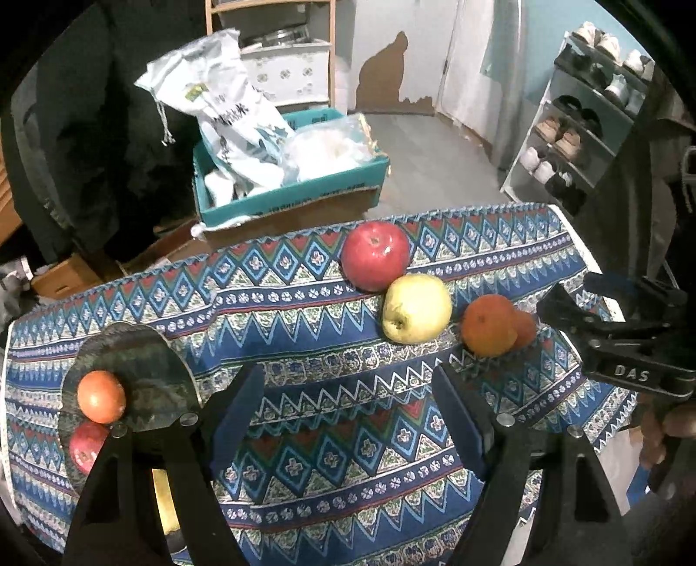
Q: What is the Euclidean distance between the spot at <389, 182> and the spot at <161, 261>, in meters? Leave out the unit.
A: 0.857
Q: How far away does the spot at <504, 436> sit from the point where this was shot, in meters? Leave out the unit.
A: 0.063
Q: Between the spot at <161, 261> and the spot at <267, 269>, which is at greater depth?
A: spot at <161, 261>
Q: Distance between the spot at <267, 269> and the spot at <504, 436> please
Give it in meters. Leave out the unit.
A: 0.268
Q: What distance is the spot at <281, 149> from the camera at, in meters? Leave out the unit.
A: 0.426
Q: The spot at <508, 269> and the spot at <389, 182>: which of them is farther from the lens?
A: spot at <389, 182>
